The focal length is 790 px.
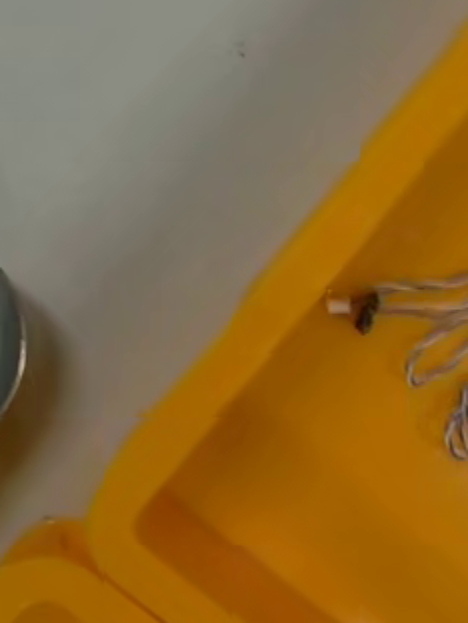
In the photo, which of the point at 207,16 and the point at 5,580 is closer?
the point at 5,580

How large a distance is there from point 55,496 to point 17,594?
0.068m

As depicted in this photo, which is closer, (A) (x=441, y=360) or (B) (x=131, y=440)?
(B) (x=131, y=440)

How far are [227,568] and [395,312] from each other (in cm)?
11.4

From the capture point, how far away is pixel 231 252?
0.990 feet

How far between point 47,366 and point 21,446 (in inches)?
1.30

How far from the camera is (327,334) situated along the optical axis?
0.303 m

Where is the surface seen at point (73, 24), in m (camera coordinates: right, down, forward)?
(-0.058, -0.102, 0.294)

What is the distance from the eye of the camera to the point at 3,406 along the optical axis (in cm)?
26.3

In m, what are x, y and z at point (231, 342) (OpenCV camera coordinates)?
(-0.001, 0.010, 0.236)

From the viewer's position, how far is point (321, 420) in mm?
304

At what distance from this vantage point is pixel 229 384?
9.32 inches

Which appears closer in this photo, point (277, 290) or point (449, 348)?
point (277, 290)

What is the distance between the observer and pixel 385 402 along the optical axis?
1.004 ft

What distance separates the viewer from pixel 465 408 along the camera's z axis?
30.7 cm

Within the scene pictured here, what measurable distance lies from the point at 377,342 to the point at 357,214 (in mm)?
79

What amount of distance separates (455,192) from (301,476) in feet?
0.396

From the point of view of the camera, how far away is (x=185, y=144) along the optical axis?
0.980 ft

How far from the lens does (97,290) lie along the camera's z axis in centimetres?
29.8

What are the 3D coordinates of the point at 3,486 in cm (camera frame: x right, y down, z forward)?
(-9.0, 6.8, 29.7)

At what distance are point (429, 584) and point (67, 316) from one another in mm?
178
